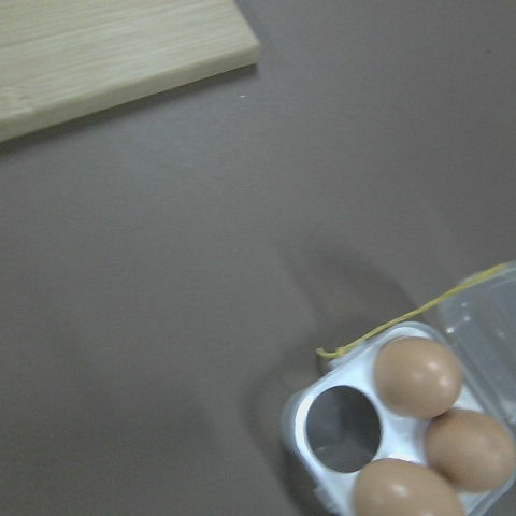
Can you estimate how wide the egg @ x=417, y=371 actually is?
In reality, the egg @ x=417, y=371 is 0.043 meters wide.
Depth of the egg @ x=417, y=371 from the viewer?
The camera is separated from the egg @ x=417, y=371 by 0.234 meters.
